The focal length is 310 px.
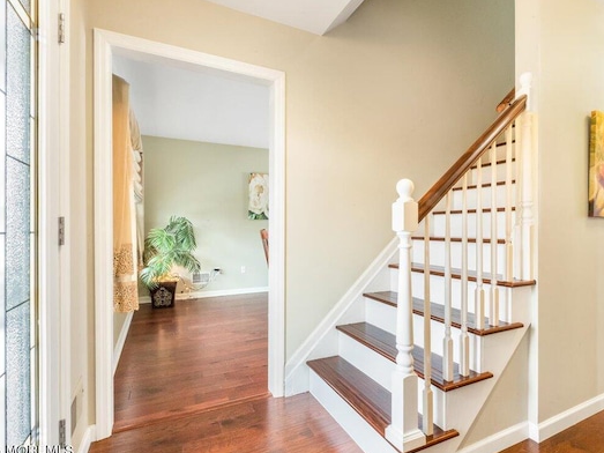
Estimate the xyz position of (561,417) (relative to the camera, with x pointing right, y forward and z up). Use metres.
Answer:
(1.41, 1.58, -1.03)

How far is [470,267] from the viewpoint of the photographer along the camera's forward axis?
1907 mm

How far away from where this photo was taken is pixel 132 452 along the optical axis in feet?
5.24

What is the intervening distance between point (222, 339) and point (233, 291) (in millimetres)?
2289

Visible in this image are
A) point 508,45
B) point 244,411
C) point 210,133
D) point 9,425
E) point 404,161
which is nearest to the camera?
point 9,425

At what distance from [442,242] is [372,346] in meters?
0.88

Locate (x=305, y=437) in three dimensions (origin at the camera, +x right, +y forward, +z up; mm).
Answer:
(25, 1634, -1095)

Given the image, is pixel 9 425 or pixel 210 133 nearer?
pixel 9 425

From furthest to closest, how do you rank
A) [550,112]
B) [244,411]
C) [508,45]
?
1. [508,45]
2. [244,411]
3. [550,112]

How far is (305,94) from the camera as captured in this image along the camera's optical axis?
2.09 m

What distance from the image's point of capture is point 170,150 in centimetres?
518

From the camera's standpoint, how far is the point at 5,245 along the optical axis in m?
0.99

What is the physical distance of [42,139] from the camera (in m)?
1.16

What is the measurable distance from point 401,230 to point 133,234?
6.00 ft

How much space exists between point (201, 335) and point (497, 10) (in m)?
4.42

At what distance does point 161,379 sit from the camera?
234 cm

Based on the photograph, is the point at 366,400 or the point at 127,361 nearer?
the point at 366,400

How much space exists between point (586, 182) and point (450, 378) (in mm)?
1380

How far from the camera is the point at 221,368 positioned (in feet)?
8.17

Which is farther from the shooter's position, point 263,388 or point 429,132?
point 429,132

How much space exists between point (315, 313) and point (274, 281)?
14.7 inches

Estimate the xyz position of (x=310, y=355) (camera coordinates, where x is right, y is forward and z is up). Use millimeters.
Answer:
(62, 2081, -853)

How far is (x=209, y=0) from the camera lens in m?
1.89
